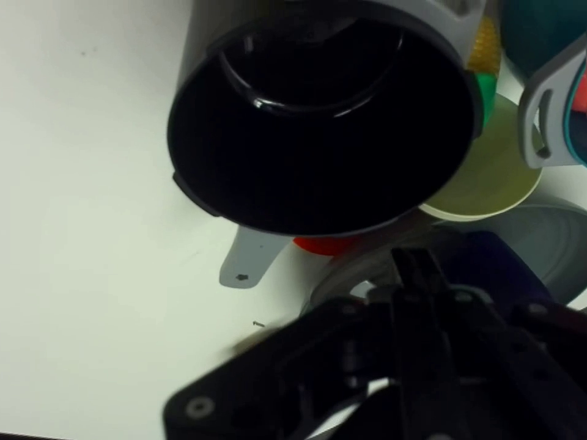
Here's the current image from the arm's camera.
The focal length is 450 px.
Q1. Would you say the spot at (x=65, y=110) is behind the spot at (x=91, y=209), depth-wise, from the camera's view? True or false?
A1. False

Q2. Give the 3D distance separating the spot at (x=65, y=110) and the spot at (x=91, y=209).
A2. 75mm

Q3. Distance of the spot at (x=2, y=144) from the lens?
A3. 258mm

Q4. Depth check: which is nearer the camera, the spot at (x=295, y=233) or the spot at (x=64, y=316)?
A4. The spot at (x=295, y=233)

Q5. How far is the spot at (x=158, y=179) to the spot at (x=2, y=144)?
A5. 82mm

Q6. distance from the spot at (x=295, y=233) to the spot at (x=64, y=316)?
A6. 273mm

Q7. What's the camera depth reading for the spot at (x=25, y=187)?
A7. 282mm

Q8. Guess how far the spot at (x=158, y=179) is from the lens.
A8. 288mm

